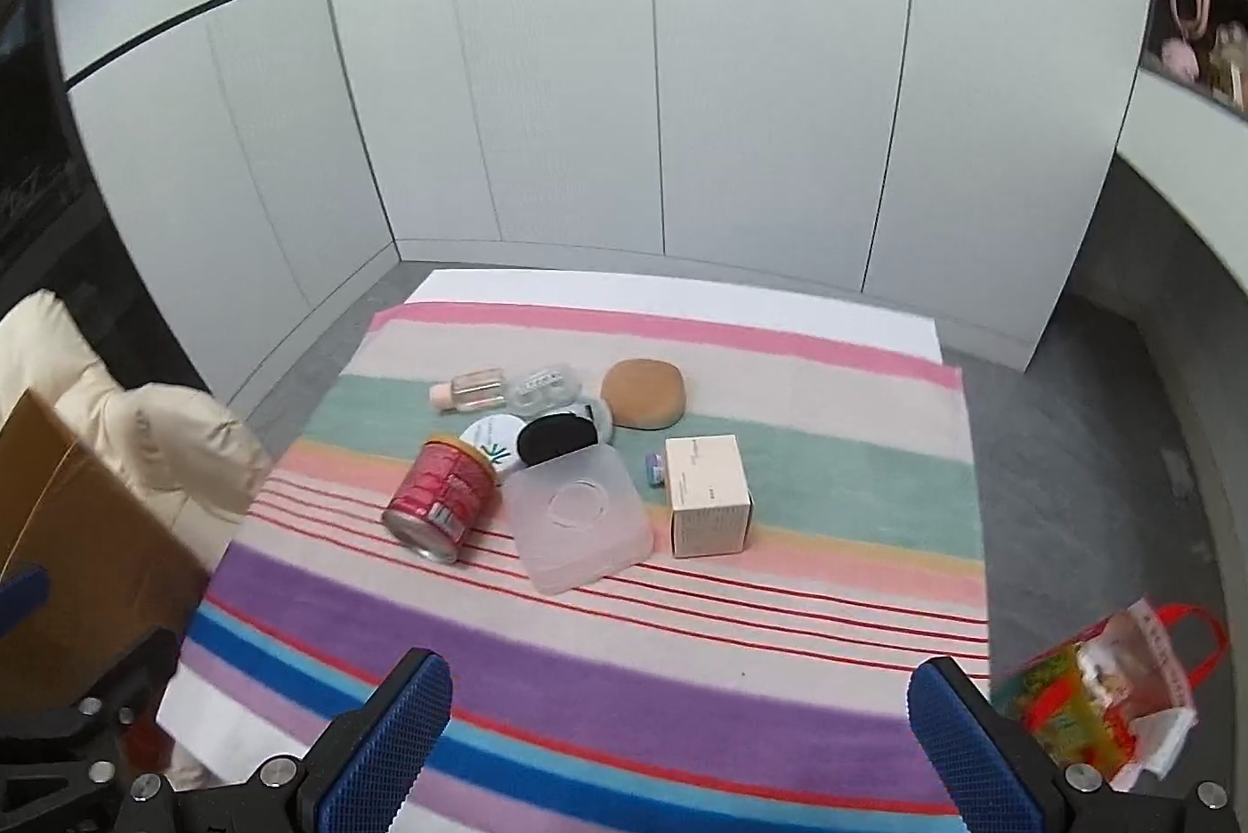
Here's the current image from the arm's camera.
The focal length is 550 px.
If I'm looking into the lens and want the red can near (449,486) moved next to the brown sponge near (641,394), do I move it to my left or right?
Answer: left
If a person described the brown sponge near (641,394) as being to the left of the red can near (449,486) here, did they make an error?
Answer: yes
